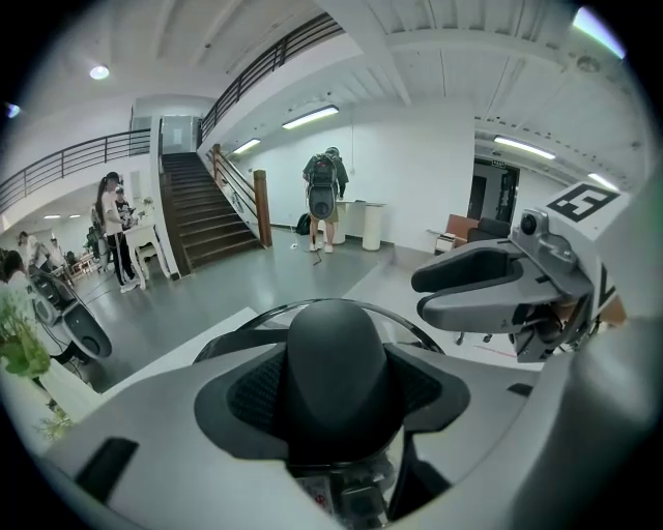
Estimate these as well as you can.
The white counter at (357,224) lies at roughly 111 in from the camera.
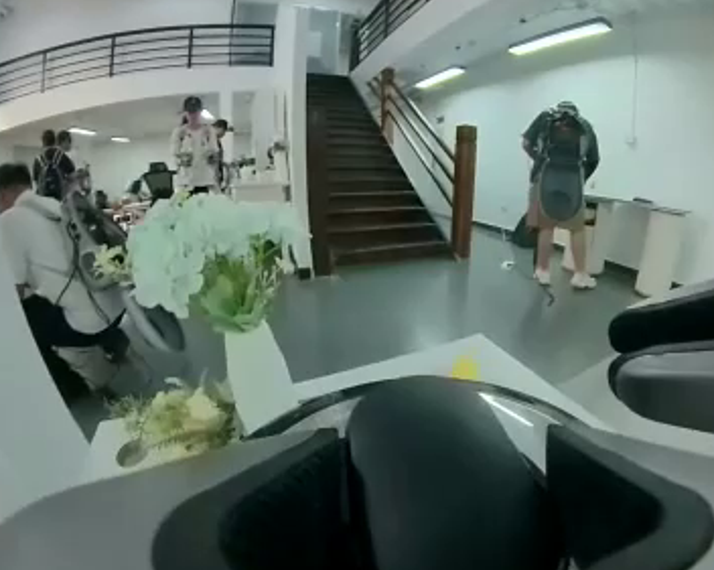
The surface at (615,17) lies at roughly 63 in from the camera.
